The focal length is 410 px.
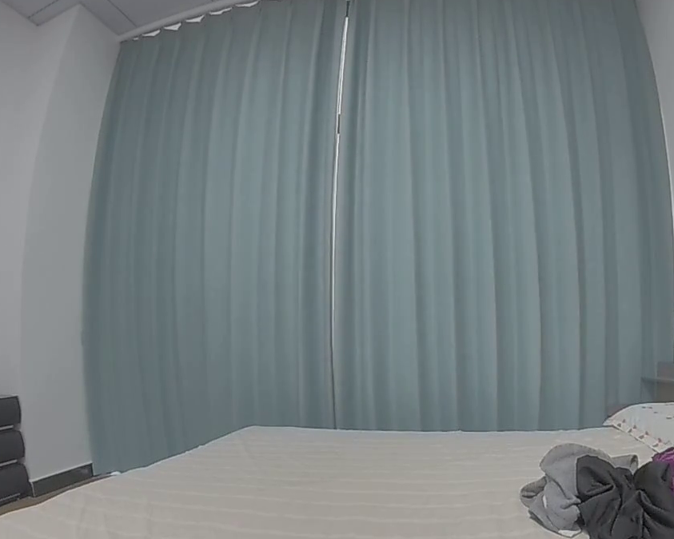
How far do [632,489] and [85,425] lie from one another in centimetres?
283.8

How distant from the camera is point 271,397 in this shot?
6.623ft

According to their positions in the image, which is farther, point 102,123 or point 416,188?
point 102,123

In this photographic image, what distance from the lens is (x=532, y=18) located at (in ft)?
6.737

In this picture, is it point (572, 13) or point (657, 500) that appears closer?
point (657, 500)

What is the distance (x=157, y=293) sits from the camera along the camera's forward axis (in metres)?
2.323

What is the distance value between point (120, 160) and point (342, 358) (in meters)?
1.910

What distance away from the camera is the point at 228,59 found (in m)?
2.504

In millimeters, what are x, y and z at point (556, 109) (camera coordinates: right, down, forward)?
(1061, -866, 1912)

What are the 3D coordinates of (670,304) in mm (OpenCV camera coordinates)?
(1587, 89, 1589)

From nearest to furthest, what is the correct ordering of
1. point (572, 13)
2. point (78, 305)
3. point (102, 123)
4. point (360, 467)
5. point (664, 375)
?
point (360, 467) < point (664, 375) < point (572, 13) < point (78, 305) < point (102, 123)

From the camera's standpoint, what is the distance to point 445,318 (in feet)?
6.092

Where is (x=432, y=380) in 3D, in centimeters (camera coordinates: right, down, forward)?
(43.1, 50.2, 182.0)

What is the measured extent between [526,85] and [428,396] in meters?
1.666

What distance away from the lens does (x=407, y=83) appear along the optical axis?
84.54 inches

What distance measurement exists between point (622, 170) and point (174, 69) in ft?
8.762

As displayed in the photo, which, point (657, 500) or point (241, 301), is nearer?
point (657, 500)

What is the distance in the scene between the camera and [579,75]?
1.918 metres

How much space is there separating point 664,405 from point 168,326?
2.416 m

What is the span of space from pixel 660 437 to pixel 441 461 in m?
0.701

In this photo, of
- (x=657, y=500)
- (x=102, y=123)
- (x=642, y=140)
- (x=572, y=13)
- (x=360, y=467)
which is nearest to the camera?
(x=657, y=500)

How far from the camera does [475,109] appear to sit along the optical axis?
2022 millimetres

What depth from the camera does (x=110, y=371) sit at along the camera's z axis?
2.351 m
